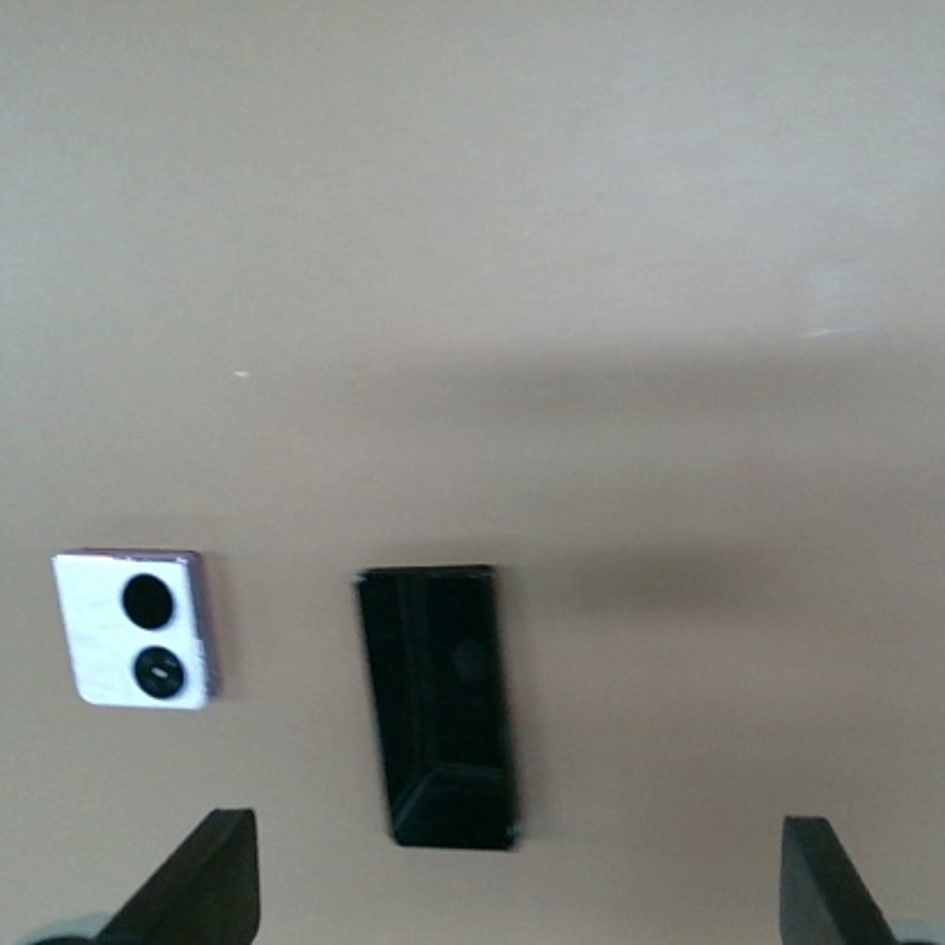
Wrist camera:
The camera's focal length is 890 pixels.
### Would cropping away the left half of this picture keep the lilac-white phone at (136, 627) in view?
No.

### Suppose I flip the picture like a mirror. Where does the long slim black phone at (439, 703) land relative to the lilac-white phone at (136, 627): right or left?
Left.

